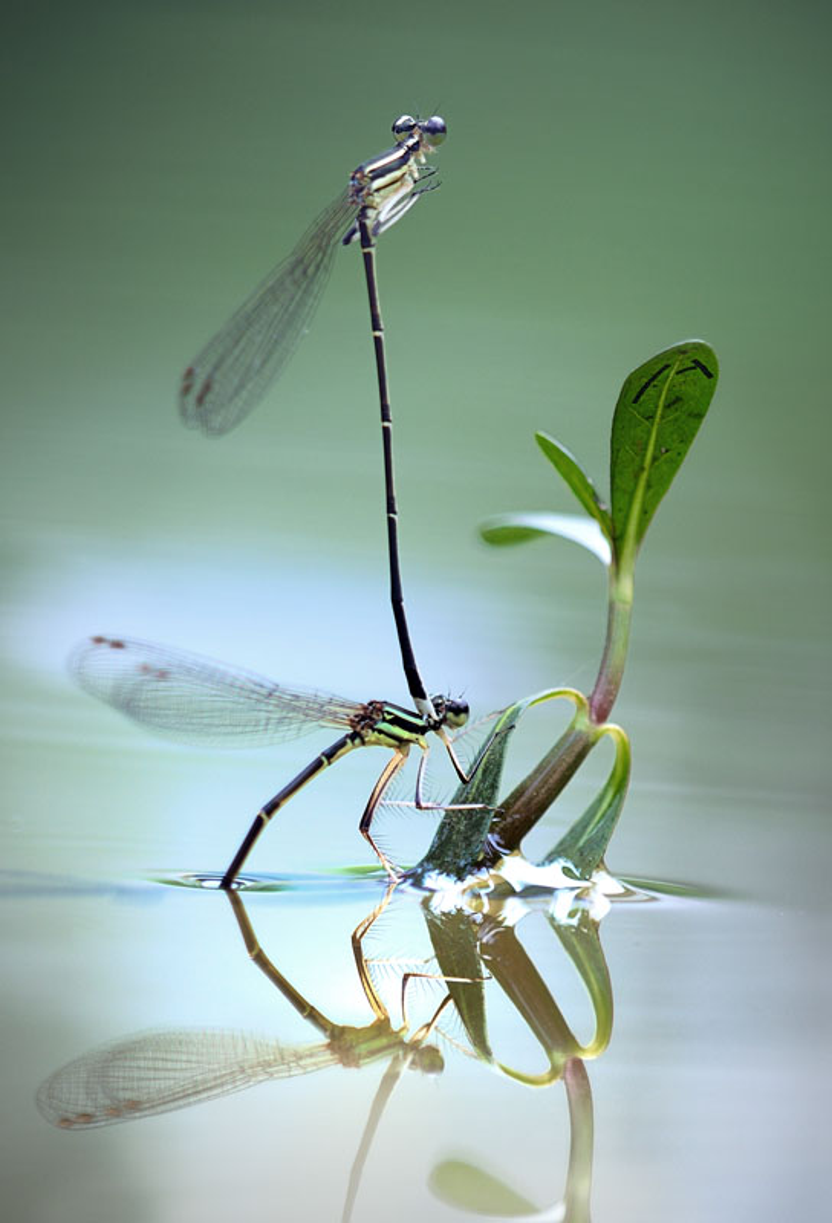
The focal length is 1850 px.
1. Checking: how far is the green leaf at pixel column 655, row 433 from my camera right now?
About 11.1cm.
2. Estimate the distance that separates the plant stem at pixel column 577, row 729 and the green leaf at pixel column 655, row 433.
It's about 1.8cm.
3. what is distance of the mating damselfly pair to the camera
Roughly 12.5cm.
